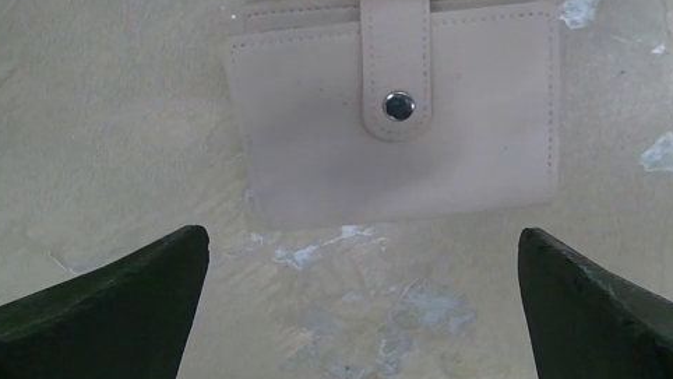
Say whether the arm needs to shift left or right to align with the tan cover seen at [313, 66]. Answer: left
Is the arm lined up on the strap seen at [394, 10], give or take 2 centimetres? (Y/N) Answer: N
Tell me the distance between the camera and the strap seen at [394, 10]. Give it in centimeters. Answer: about 16.4 centimetres
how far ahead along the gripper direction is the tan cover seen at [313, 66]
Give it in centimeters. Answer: about 5.1 centimetres
